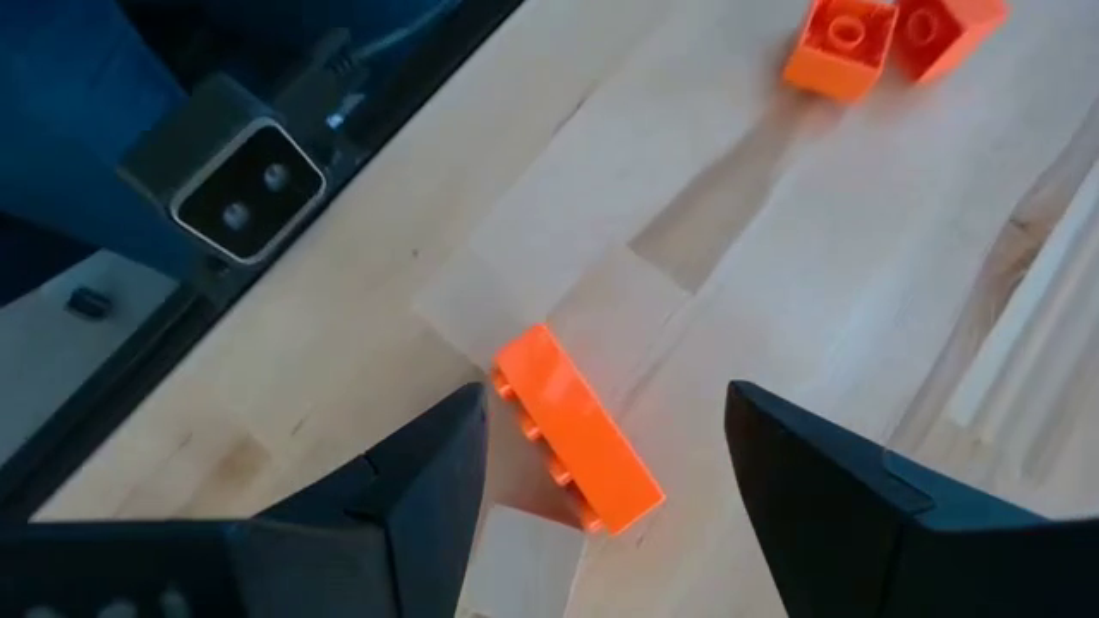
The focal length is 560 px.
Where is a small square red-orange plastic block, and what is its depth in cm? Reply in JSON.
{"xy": [837, 59], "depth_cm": 20.6}
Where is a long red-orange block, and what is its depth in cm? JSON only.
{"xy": [596, 466], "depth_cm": 16.0}
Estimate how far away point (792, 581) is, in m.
0.08
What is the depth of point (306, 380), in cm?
19.6
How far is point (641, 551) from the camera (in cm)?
18.4
